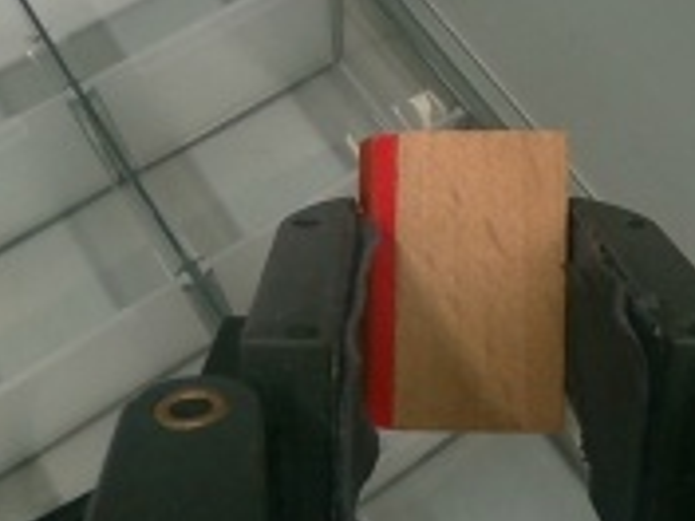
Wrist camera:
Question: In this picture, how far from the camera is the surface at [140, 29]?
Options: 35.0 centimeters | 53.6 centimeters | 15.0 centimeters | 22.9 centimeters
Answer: 22.9 centimeters

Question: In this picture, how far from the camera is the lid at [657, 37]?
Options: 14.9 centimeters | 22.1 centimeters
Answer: 22.1 centimeters

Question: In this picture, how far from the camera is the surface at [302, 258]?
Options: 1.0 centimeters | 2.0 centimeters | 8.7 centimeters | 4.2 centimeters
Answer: 8.7 centimeters

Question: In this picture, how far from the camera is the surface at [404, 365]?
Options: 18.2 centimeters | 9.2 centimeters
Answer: 9.2 centimeters

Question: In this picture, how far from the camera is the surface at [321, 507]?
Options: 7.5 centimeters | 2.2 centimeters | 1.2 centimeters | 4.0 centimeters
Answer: 7.5 centimeters

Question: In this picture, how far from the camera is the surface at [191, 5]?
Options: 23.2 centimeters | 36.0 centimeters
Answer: 23.2 centimeters

